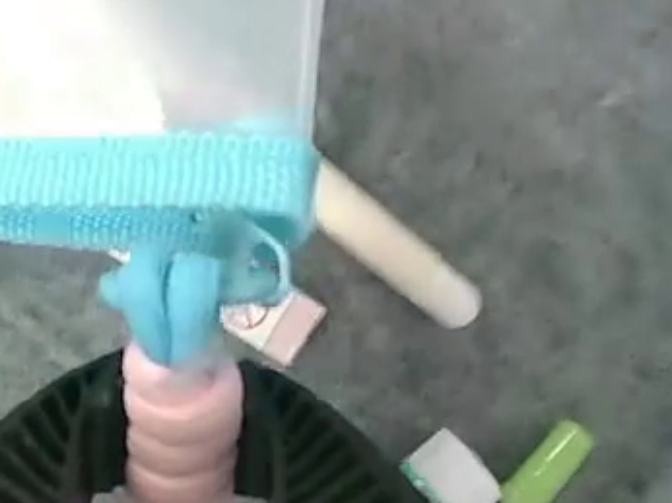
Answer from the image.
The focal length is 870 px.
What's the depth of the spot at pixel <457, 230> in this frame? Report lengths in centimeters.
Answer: Around 21.1 cm.
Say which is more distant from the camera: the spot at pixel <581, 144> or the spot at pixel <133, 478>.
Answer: The spot at pixel <581, 144>.
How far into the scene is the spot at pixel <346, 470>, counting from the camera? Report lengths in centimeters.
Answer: Around 10.7 cm.
